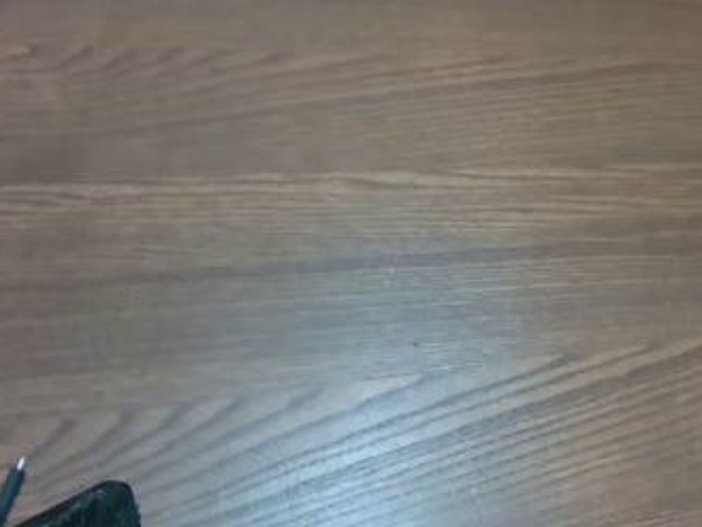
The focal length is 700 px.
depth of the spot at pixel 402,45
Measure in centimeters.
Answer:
The camera is 60.4cm from the spot at pixel 402,45.
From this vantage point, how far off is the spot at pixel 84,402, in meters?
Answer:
I'd estimate 0.437m.
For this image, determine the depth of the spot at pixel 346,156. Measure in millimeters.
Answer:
542mm.
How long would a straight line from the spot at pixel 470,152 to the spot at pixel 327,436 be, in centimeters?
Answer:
Approximately 25.6cm.
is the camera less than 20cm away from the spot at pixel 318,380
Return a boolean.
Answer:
false
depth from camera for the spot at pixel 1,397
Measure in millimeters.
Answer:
I'd estimate 434mm.
